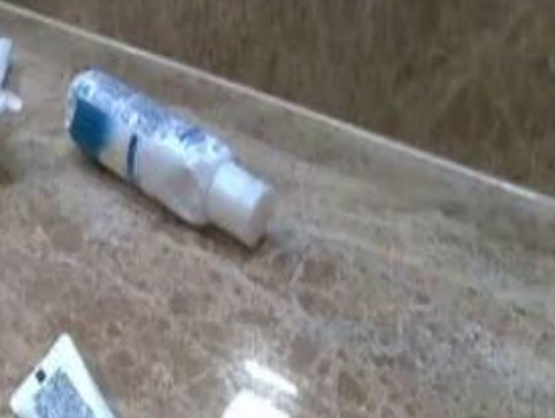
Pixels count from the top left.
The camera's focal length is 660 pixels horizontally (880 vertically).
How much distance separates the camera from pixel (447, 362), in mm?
317
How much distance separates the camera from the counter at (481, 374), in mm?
314
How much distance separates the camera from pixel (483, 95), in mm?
424
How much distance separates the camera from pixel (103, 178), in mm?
396
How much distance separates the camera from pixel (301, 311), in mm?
330
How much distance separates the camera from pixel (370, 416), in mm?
287
